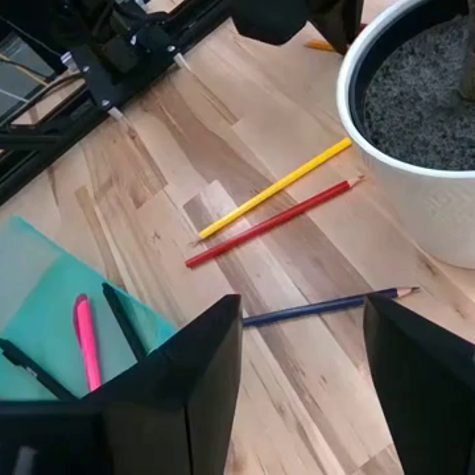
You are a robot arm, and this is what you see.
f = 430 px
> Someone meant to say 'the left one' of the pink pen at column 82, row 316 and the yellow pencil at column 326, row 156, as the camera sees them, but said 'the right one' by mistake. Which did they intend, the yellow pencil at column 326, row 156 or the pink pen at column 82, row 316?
the pink pen
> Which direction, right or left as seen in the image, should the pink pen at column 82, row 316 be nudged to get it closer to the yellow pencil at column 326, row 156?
right
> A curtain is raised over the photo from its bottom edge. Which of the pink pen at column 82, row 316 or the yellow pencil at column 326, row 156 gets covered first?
the pink pen
